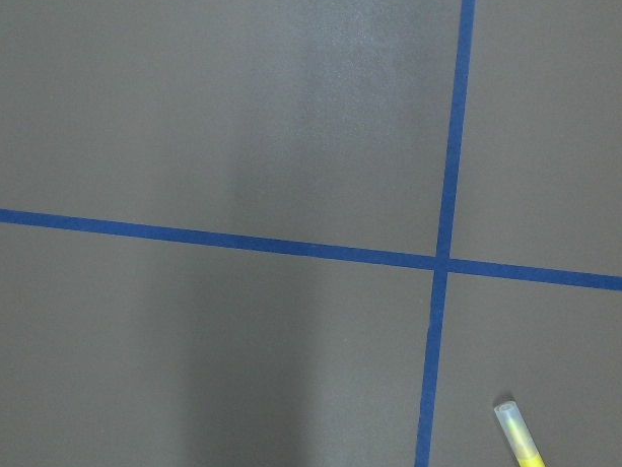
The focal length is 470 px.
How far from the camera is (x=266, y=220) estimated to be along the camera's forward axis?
35.1cm

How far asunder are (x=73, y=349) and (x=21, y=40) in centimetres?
24.6

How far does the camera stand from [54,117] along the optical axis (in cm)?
36.2

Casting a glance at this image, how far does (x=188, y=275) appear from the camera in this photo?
13.78 inches

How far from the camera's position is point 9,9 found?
1.214ft

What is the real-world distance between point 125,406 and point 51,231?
143mm

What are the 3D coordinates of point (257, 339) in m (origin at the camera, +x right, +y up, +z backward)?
(-0.039, -0.078, -0.345)

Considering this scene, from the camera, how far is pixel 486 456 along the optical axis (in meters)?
0.334

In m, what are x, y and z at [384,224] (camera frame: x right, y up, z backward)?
(0.054, 0.006, -0.347)

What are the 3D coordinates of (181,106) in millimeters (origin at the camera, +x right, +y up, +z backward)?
(-99, 97, -359)

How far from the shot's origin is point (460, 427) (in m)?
0.336

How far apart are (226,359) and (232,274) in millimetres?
62

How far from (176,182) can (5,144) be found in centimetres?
13.9

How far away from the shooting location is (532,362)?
0.337m

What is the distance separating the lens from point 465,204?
1.135 ft

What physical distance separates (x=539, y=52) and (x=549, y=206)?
0.116 meters

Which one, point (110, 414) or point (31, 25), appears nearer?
point (110, 414)

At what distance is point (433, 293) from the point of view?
0.343m

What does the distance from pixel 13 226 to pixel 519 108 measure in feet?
1.285
